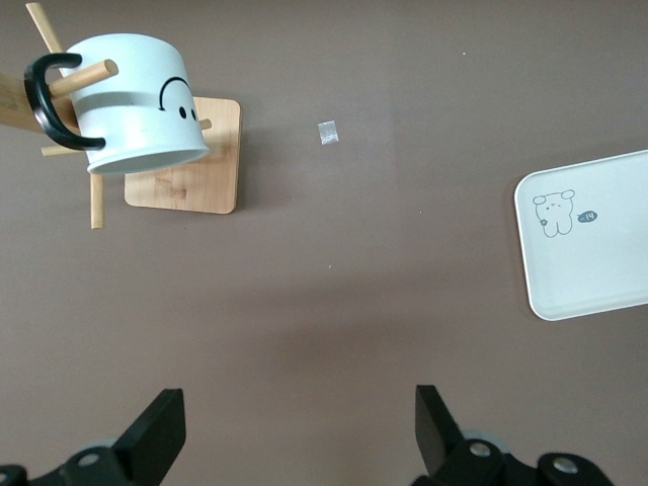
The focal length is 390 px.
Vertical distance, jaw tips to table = 415 mm
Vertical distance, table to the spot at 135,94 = 285 mm
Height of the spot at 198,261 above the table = 0 mm
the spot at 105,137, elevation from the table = 288 mm
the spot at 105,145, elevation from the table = 287 mm
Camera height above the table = 570 mm
